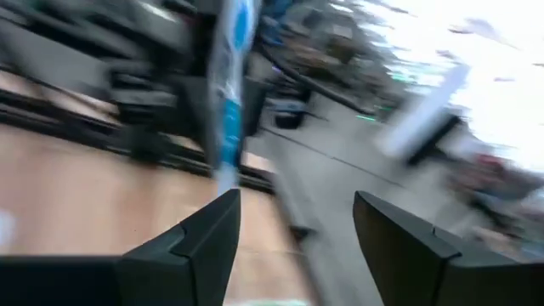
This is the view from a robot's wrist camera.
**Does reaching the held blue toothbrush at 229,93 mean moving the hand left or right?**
left

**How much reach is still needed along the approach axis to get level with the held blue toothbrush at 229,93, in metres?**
0.116 m

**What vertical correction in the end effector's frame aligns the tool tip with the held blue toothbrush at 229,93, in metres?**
up 0.025 m

